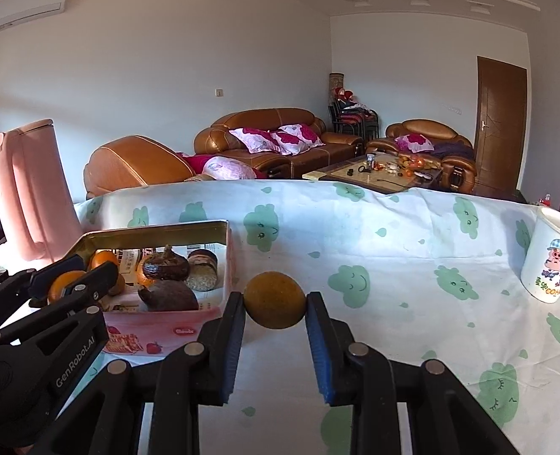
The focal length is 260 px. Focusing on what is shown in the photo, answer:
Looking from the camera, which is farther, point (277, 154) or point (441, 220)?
point (277, 154)

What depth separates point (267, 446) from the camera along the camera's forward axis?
116mm

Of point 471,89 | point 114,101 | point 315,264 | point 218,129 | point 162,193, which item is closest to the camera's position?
point 315,264

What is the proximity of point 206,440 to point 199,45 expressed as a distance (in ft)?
10.193

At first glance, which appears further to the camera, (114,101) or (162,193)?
(114,101)

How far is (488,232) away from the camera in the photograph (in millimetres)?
283

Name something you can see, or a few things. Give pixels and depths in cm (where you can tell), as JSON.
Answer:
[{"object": "tin box", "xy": [169, 329], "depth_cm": 16.3}, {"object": "small brownish-yellow round fruit", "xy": [274, 301], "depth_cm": 11.0}, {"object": "white cartoon mug", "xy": [557, 265]}]

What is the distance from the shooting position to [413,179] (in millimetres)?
1712

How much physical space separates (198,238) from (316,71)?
14.504 ft

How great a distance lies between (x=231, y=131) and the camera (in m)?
2.502

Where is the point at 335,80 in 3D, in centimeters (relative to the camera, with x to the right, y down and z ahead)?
(102.4, -266.9, 409.2)

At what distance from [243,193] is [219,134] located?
2370 mm

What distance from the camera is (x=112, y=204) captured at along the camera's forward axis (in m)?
0.360

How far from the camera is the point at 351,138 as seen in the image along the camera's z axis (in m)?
3.460

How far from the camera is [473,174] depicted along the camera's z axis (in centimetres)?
252.5

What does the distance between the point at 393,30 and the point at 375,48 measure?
50.9cm

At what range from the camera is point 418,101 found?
3.416 meters

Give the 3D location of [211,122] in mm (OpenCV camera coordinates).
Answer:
(-763, -1190, 2683)
